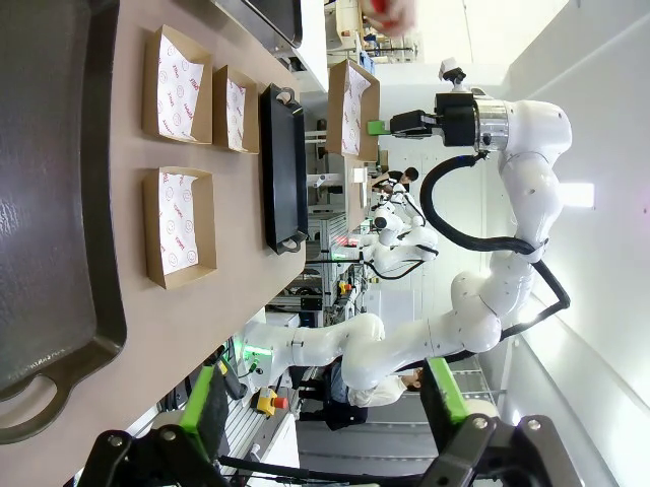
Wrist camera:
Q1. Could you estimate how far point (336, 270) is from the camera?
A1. 2.65 meters.

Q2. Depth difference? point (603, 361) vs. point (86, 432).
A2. 1.83 meters.

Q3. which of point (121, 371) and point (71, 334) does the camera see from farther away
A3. Point (121, 371).

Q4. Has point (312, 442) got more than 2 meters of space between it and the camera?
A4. Yes.

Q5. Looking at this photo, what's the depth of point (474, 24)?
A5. 3.53 meters.

